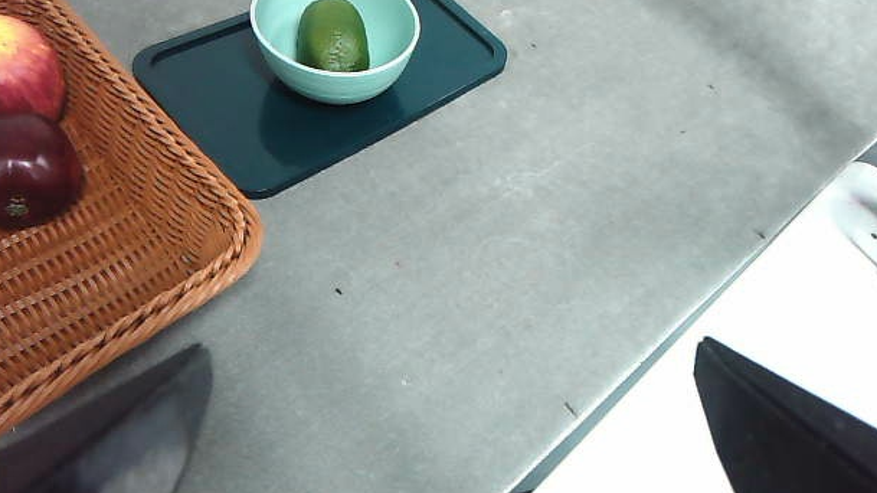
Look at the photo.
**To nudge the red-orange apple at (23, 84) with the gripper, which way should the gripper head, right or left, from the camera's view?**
left

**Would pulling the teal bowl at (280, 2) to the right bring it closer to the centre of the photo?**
yes

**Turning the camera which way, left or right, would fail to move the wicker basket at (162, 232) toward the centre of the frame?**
right

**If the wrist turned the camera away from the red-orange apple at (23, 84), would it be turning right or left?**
right

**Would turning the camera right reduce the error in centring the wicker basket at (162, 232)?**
no

